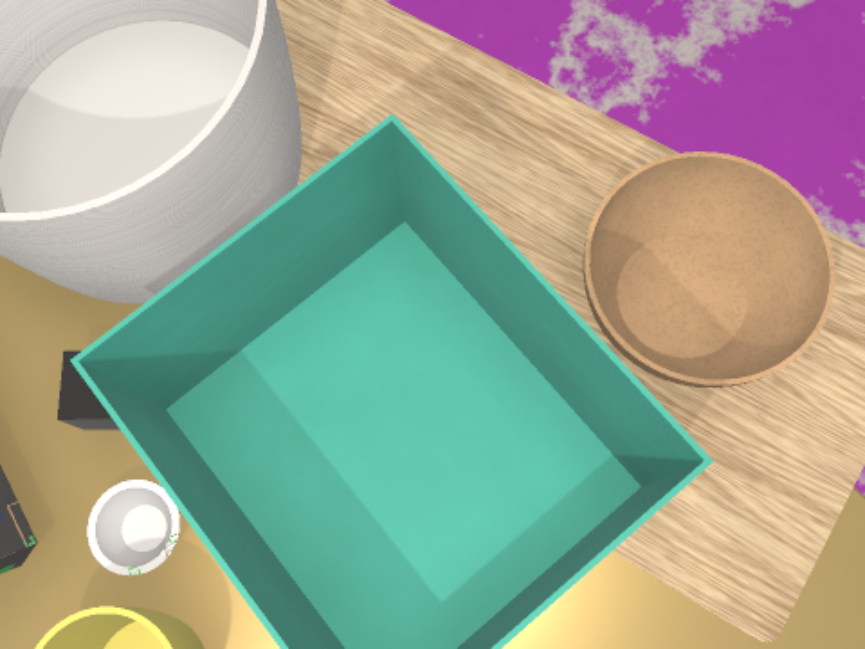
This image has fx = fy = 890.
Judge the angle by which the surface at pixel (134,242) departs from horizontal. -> about 89°
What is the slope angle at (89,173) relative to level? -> about 0°
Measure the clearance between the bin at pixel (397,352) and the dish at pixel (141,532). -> about 0.8 inches
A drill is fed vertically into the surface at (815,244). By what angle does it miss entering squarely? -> about 82°
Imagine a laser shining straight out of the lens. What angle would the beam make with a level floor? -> about 75°
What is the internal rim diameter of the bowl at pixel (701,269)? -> about 4.9 inches
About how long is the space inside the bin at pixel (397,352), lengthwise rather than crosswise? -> about 8.3 inches
